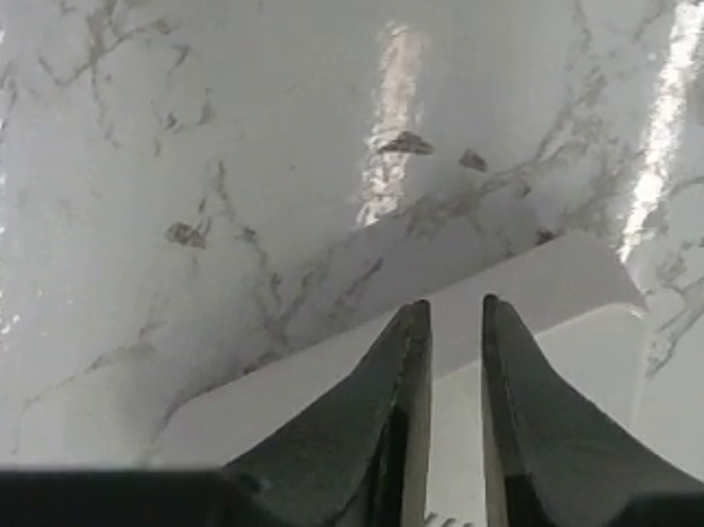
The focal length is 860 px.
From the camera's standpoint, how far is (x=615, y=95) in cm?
23.9

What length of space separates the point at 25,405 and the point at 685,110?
7.98 inches

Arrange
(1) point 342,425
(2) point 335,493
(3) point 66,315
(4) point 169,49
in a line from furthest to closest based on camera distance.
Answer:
(3) point 66,315 → (4) point 169,49 → (1) point 342,425 → (2) point 335,493

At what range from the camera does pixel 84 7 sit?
7.79 inches

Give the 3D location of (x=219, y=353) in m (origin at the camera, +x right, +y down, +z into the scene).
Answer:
(-0.036, 0.024, 0.245)

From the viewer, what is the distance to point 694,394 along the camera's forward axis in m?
0.298

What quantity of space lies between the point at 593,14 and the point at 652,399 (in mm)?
140

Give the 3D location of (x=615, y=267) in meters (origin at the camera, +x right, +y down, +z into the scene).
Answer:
(0.068, 0.001, 0.216)

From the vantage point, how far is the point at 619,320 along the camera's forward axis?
0.685 feet

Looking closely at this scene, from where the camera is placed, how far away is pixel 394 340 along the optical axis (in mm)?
122

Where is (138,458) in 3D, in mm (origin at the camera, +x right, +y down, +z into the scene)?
(-59, 54, 253)

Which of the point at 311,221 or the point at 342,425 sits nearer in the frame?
the point at 342,425

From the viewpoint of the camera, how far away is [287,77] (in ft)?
0.706

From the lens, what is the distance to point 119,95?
20.8 cm

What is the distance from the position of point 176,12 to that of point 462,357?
0.352 ft

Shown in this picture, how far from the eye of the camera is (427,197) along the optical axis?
23.9 centimetres

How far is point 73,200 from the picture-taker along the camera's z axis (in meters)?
0.216

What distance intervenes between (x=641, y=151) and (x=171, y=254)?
0.454 ft

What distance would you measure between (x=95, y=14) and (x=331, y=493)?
6.21 inches

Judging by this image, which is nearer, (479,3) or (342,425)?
(342,425)

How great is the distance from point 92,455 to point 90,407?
16 millimetres

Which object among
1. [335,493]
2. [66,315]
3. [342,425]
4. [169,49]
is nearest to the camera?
[335,493]
